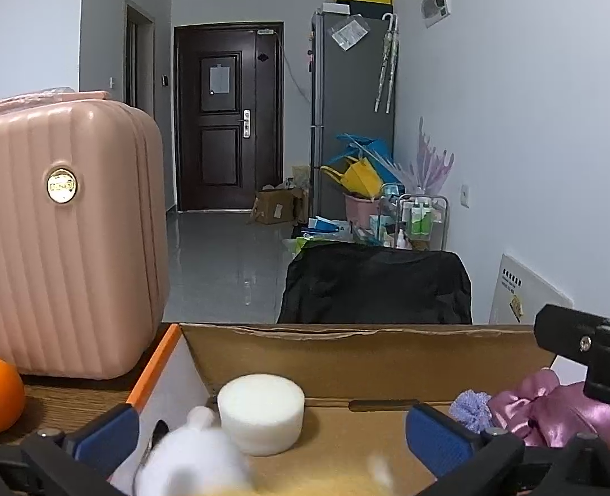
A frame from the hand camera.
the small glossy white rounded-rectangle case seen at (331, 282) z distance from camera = not in frame
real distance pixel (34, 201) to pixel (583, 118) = 119.2cm
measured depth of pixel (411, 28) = 227.5cm
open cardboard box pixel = (366, 342)
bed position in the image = not in the image
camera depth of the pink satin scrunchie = 17.4cm
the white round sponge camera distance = 25.7cm
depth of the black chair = 111.4cm
